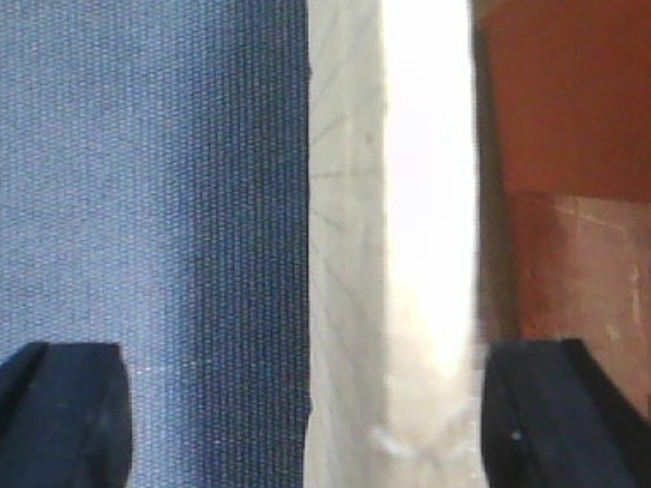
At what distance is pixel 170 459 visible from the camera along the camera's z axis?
0.856ft

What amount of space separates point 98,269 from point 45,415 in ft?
0.545

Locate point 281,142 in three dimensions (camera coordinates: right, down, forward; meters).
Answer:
(-0.013, -0.031, 0.259)

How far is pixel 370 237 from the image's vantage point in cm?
9.5

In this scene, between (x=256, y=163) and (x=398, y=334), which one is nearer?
(x=398, y=334)

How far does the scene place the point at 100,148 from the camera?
0.256 metres

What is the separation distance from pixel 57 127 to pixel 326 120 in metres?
0.138

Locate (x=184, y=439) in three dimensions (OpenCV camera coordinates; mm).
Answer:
(-42, 58, 261)

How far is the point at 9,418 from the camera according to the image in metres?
0.097

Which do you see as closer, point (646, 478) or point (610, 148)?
point (646, 478)

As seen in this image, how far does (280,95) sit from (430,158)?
0.180 metres

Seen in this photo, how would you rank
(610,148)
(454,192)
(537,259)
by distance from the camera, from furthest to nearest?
(537,259) > (610,148) > (454,192)

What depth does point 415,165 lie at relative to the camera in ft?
0.279

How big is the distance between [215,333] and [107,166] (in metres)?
0.060

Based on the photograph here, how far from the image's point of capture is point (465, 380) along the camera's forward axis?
0.086m

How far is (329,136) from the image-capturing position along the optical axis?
0.448ft

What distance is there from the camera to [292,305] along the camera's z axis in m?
0.261
